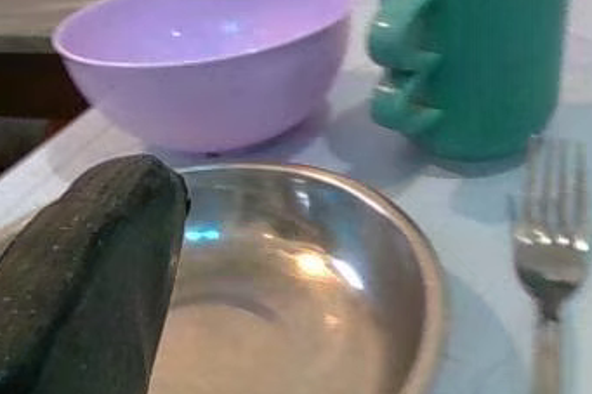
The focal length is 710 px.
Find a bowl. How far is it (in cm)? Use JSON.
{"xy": [216, 61], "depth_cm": 27.0}
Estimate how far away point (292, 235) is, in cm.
25.4
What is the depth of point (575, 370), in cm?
20.5
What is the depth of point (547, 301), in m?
0.23
